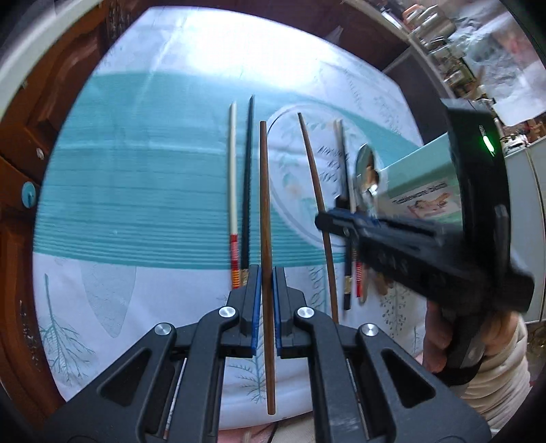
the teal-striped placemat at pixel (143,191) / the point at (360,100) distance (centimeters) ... 37
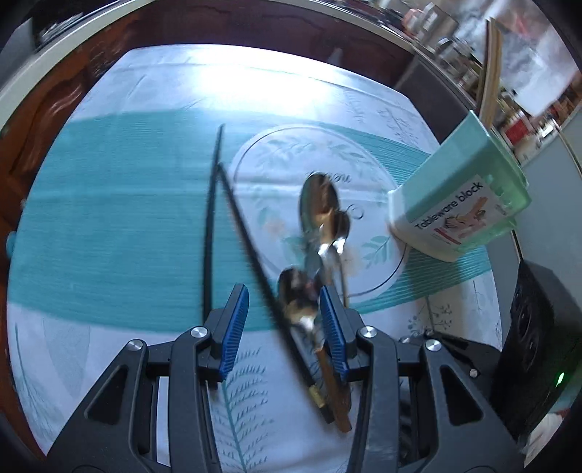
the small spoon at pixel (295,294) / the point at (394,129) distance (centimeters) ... 31
